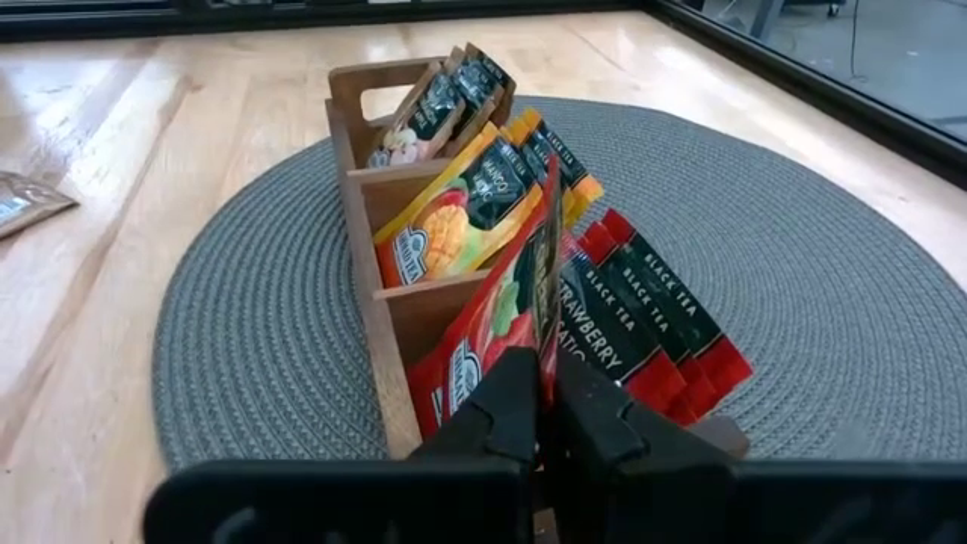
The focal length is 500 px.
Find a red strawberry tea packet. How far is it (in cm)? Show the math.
Position in the image: (727, 369)
Edge pixels: (623, 218), (736, 384)
Size in pixels = √((736 - 623)² + (384 - 218)²) = 201 px
Actual size ≈ 5.7 cm
Distance = focal length × actual size / size in pixels = 500 × 5.7 / 201 = 14.2 cm
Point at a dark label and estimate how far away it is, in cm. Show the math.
Position in the image: (499, 176)
Edge pixels: (466, 210), (520, 157)
Size in pixels = √((520 - 466)² + (210 - 157)²) = 76 px
Actual size ≈ 2.8 cm
Distance = focal length × actual size / size in pixels = 500 × 2.8 / 76 = 18.4 cm
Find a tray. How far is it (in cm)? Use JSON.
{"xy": [408, 312], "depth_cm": 15.3}
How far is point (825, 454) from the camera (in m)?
0.170
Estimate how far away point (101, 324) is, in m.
0.210
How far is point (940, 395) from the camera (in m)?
0.188
